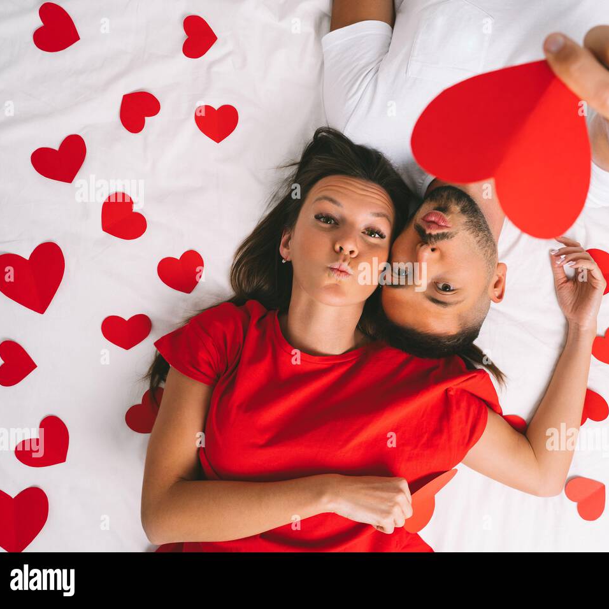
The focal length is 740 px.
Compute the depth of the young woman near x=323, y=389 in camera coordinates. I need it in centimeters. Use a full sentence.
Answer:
The young woman near x=323, y=389 lies at roughly 97.3 centimeters from the camera.
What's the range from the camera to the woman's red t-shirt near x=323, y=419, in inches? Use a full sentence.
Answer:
Measured from the camera, the woman's red t-shirt near x=323, y=419 is 37.3 inches away.
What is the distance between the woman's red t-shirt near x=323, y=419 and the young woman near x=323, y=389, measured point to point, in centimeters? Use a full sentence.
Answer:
Going straight from the woman's red t-shirt near x=323, y=419 to the young woman near x=323, y=389 covers 4.4 centimeters.
